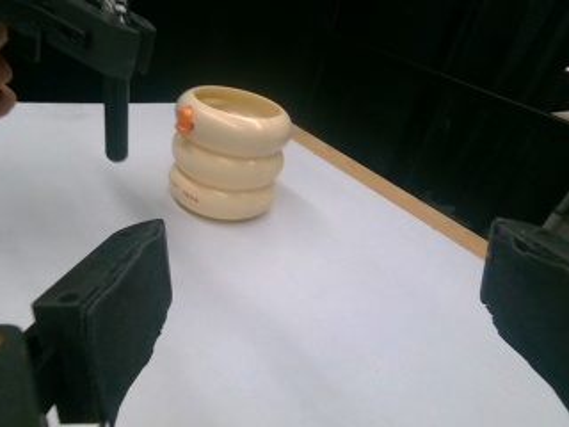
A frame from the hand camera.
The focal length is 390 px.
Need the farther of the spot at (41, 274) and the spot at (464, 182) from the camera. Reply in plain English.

Between the spot at (41, 274) and the spot at (464, 182), the greater distance from the camera belongs to the spot at (464, 182).

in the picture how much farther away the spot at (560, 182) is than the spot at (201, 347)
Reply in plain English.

The camera's distance to the spot at (560, 182) is greater than its distance to the spot at (201, 347) by 1319 millimeters.

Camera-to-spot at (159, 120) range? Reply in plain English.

From the viewpoint of this photo, the spot at (159, 120) is 518 millimeters away.

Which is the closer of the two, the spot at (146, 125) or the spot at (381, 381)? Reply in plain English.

Of the spot at (146, 125) and the spot at (381, 381), nearest the camera position is the spot at (381, 381).

